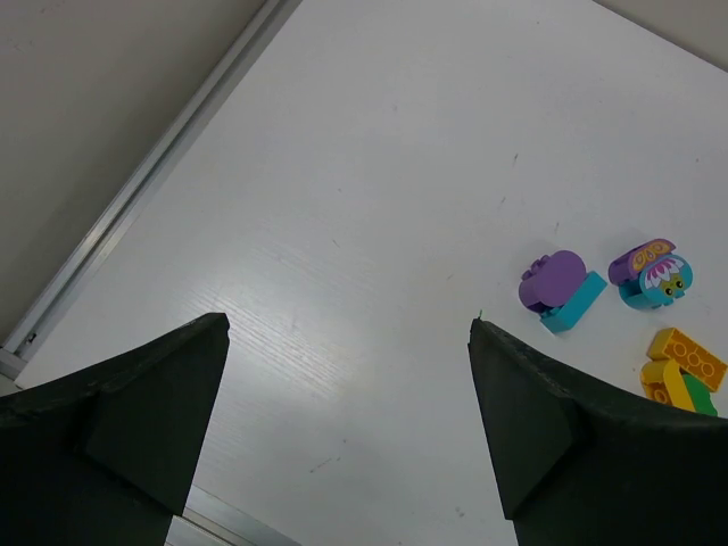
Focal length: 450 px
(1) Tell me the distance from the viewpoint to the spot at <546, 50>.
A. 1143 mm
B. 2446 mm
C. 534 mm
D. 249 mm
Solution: C
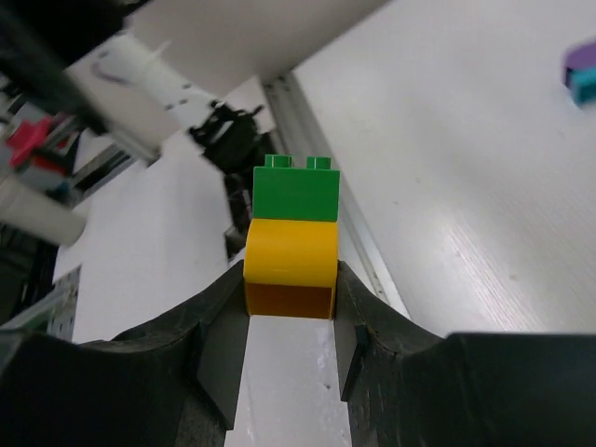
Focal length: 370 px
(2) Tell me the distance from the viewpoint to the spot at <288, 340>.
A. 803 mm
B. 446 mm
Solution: B
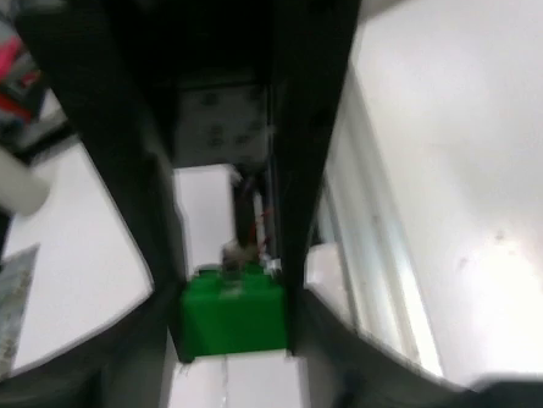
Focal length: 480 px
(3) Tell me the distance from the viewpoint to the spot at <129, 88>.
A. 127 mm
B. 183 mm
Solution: A
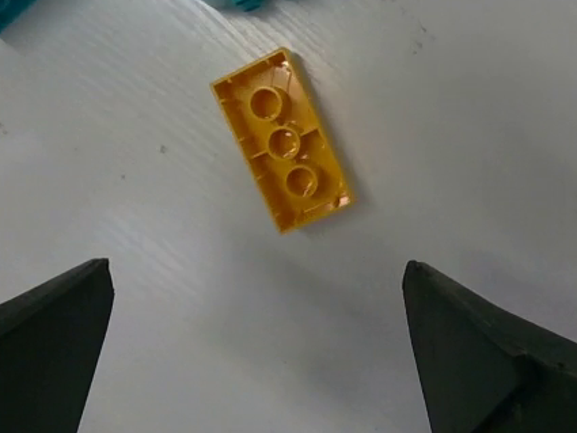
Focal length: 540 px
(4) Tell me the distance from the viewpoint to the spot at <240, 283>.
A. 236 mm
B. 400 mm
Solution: A
